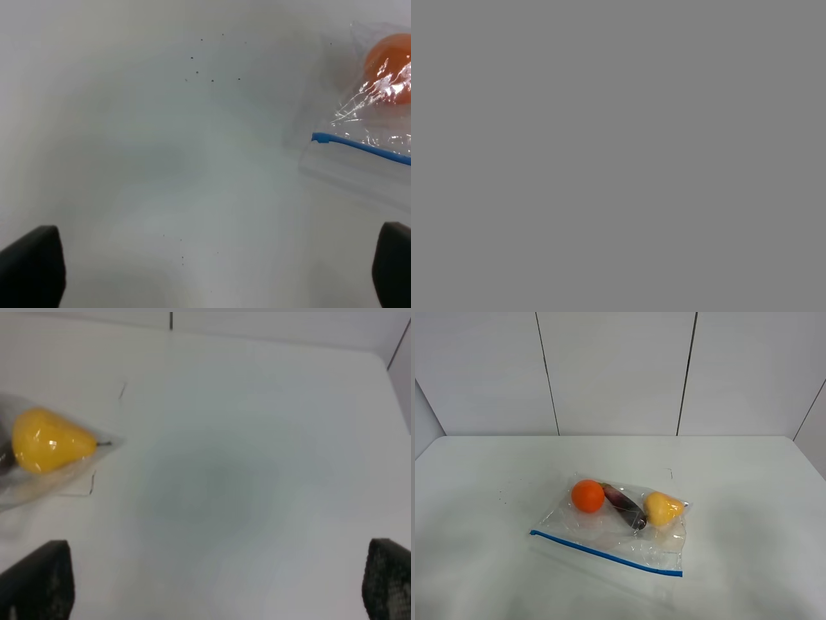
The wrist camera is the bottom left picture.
Q: Determine the axial distance between the fingertips and the yellow fruit near (48,438). Tell me briefly.
A: Still 32.8 centimetres.
Q: Looking at the image, how far left or right of the fingertips is the yellow fruit near (48,438)? Tell me briefly.
A: Estimate: 18.2 centimetres left.
